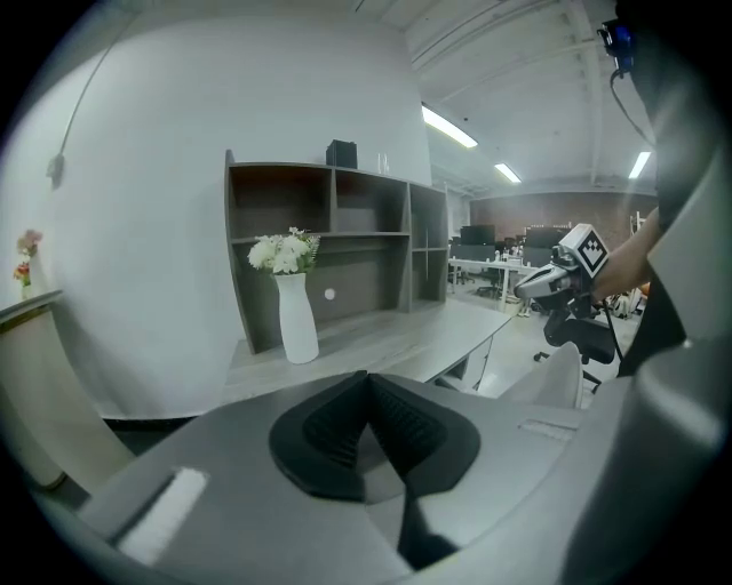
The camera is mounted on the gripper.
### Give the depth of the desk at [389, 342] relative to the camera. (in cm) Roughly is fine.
54 cm.

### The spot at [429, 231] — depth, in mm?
860 mm.

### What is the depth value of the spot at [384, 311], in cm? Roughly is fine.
80 cm.

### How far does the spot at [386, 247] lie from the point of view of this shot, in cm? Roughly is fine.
76 cm.

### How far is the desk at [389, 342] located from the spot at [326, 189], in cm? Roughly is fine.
55 cm.

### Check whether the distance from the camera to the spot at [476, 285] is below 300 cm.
No.

